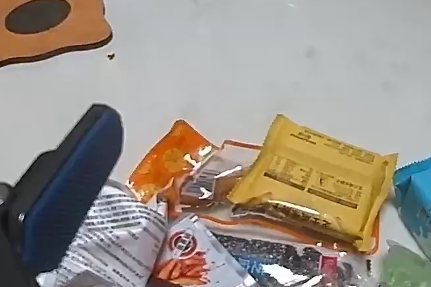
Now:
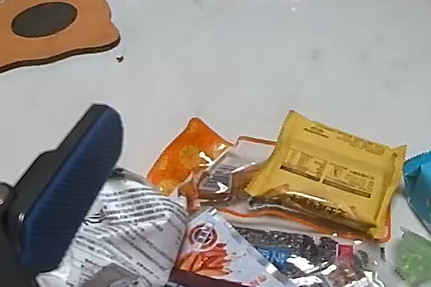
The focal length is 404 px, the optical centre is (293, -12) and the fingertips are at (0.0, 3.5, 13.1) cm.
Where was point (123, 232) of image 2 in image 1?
[98, 239]
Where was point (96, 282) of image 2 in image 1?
out of view
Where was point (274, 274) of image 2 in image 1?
out of view
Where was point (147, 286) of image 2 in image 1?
out of view
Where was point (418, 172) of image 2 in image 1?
[408, 182]
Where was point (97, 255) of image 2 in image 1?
[72, 261]
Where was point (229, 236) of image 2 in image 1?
[208, 244]
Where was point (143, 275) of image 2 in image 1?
[118, 283]
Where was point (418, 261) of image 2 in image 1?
[405, 276]
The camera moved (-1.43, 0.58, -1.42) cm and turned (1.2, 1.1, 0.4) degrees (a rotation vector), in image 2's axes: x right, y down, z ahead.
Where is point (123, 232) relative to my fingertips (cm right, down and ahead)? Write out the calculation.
Match in image 1: (98, 239)
Lens distortion: too large to triangulate
Estimated depth ≈ 17.9 cm
Right of the camera ≈ -9.4 cm
Down from the camera ≈ 13.5 cm
From the fingertips = (right, down, depth) - fingertips = (-9.4, 13.5, 17.9) - (0.0, 3.5, 13.1) = (-9.4, 10.0, 4.8) cm
If I closed now, would that point be between the fingertips? no
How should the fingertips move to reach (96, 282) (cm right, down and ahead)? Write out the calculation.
Match in image 1: out of view, so can't triangulate
Estimated depth ≈ 16.1 cm
Right of the camera ≈ -11.0 cm
Down from the camera ≈ 16.4 cm
From the fingertips = (right, down, depth) - fingertips = (-11.0, 16.4, 16.1) - (0.0, 3.5, 13.1) = (-11.0, 12.9, 3.0) cm
If I closed now, would that point be between the fingertips? no
